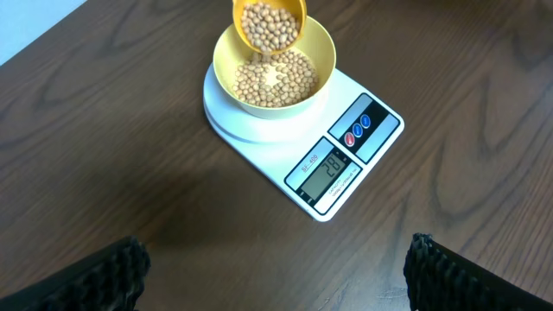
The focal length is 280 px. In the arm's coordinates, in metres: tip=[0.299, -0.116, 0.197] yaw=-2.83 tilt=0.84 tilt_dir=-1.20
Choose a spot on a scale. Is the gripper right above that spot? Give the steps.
Scale: at (315, 150)
Spot straight below the gripper: (290, 264)
Gap right in the image: about 0.028 m
Gap up in the image: about 0.114 m
Image right, in the arm's axes = (cos(yaw), sin(yaw)) = (cos(-2.83), sin(-2.83)) = (-0.952, -0.307)
Image up, in the arm's axes = (-sin(yaw), cos(yaw)) = (0.307, -0.952)
Move = gap right * image right + gap up * image up = 0.028 * (-0.952, -0.307) + 0.114 * (0.307, -0.952) = (0.008, -0.117) m
New position = tip + move = (0.299, -0.116) + (0.008, -0.117) = (0.307, -0.233) m
Distance to move = sqrt(0.008^2 + (-0.117)^2) = 0.117 m
Lined up (within 0.02 m)? 0.117 >= 0.02, so no
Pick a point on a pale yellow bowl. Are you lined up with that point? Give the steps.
Pale yellow bowl: at (233, 53)
Spot straight below the gripper: (290, 264)
Gap right in the image: about -0.057 m
Gap up in the image: about 0.208 m
Image right, in the arm's axes = (cos(yaw), sin(yaw)) = (cos(-2.83), sin(-2.83)) = (-0.952, -0.307)
Image up, in the arm's axes = (-sin(yaw), cos(yaw)) = (0.307, -0.952)
Move = gap right * image right + gap up * image up = -0.057 * (-0.952, -0.307) + 0.208 * (0.307, -0.952) = (0.118, -0.181) m
New position = tip + move = (0.299, -0.116) + (0.118, -0.181) = (0.417, -0.297) m
Distance to move = sqrt(0.118^2 + (-0.181)^2) = 0.216 m
Lined up (within 0.02 m)? 0.216 >= 0.02, so no
